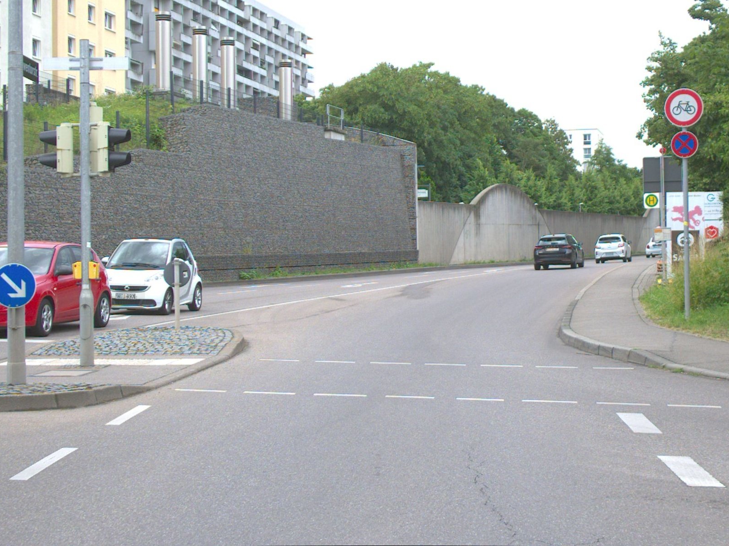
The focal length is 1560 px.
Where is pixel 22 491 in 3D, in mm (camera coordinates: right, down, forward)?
(-2040, 1294, 9318)

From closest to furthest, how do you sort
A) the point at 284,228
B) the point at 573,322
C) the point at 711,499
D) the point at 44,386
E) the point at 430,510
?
the point at 430,510 → the point at 711,499 → the point at 44,386 → the point at 573,322 → the point at 284,228

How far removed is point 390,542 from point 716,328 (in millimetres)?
15789

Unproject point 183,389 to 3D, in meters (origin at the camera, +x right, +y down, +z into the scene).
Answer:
(-1.81, 1.15, 15.60)

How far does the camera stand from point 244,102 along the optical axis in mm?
64142

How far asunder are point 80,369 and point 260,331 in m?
7.24

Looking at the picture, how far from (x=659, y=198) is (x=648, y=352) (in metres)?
21.3

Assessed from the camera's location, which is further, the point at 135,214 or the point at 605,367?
the point at 135,214

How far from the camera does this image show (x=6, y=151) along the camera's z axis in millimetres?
43791

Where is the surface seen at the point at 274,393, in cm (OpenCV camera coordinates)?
(-87, 117, 1527)

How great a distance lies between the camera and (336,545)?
795 centimetres

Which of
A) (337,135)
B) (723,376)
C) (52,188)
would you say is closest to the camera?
(723,376)

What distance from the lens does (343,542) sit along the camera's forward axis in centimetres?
801

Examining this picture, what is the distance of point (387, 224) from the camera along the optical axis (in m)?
71.0

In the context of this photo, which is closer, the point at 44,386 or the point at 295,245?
the point at 44,386

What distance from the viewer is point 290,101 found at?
73.2 m

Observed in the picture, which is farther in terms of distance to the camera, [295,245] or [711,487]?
[295,245]

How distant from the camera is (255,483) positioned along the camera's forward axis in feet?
32.1

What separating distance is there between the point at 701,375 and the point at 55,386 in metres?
7.88

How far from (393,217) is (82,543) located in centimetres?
6418

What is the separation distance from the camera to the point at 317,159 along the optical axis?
63.9 m

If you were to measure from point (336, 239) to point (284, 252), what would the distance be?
21.2 feet

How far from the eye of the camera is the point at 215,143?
5448cm
